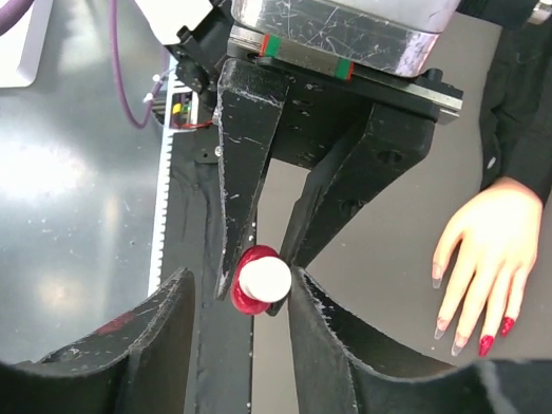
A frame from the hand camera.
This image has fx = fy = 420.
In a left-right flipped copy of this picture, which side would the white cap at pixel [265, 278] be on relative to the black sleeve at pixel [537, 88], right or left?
right
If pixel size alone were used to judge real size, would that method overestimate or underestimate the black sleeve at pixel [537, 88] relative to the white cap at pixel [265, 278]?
underestimate
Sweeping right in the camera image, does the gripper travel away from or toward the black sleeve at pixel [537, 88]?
toward
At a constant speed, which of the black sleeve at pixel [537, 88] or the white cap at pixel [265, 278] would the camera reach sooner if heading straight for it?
the white cap
